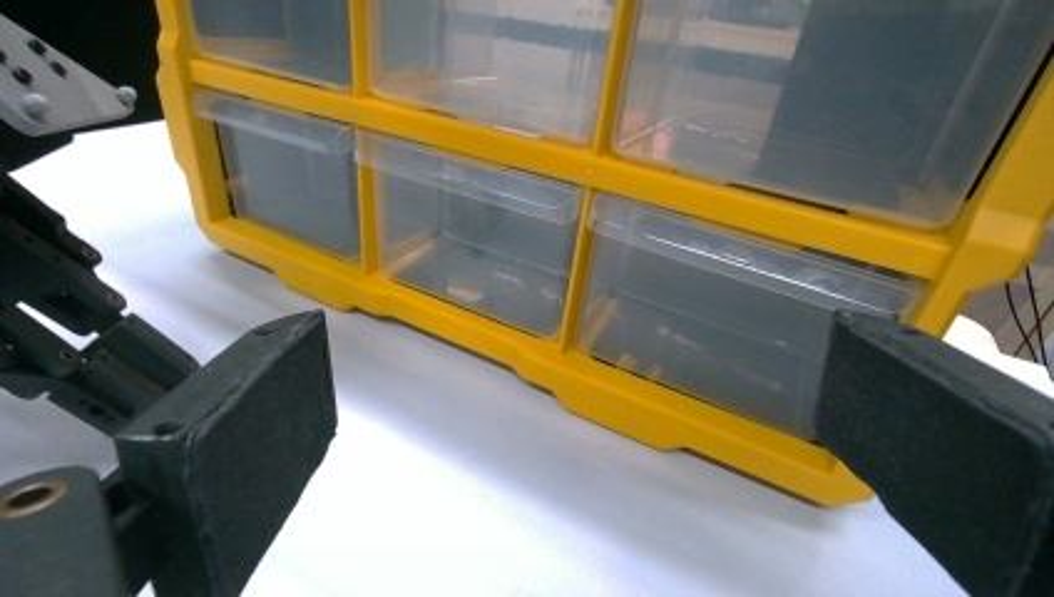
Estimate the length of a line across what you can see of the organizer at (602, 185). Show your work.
Actual size ≈ 37.1 cm
Edge pixels: (234, 252), (1030, 252)
Apparent size = 1030 - 234 = 796 px
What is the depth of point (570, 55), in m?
0.204
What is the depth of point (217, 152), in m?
0.325
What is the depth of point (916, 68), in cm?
15.6
